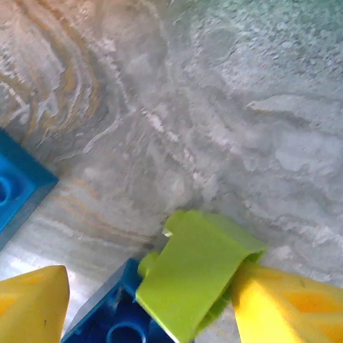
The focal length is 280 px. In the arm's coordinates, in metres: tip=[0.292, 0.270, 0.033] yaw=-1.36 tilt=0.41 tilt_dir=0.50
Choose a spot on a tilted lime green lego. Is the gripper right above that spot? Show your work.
Tilted lime green lego: at (199, 268)
Spot straight below the gripper: (150, 277)
Error right in the picture ≈ 0.016 m
Error up in the picture ≈ 0.009 m
Picture right, in the arm's axes = (cos(yaw), sin(yaw)) = (cos(-1.36), sin(-1.36)) = (0.209, -0.978)
Picture up, in the arm's axes = (-sin(yaw), cos(yaw)) = (0.978, 0.209)
Move = error right × picture right + error up × picture up = 0.016 × (0.209, -0.978) + 0.009 × (0.978, 0.209) = (0.012, -0.014) m
Target = tip + move = (0.292, 0.270) + (0.012, -0.014) = (0.304, 0.256) m
Distance to move = √(0.012² + (-0.014)²) = 0.018 m
Lined up (within 0.02 m)? 0.018 < 0.02, so yes
